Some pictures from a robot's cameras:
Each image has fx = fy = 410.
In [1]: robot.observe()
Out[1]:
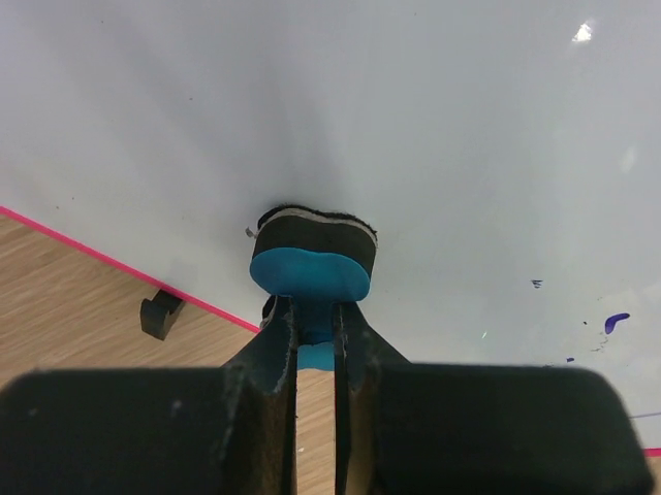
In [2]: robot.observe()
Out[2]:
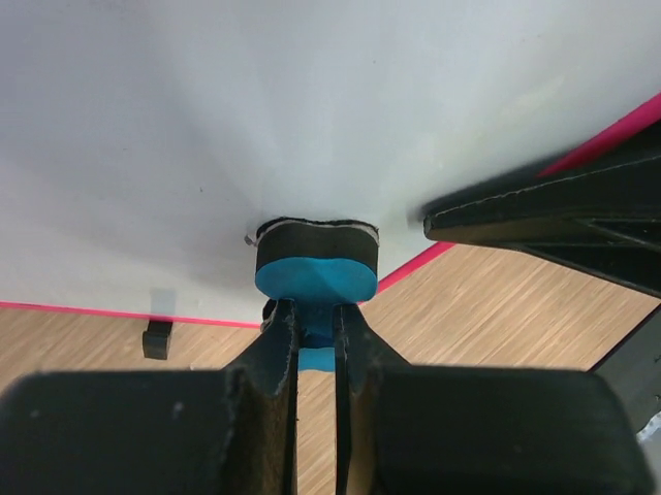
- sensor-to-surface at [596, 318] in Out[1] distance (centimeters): 15.3
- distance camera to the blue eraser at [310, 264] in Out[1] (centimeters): 11.6
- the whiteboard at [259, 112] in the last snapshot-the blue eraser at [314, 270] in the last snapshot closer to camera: whiteboard
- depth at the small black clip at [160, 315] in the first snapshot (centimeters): 20.2
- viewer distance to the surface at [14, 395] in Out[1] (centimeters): 3.3
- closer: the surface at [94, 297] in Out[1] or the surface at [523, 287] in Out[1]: surface at [523, 287] in Out[1]
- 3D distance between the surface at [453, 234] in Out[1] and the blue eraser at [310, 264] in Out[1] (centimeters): 5.1
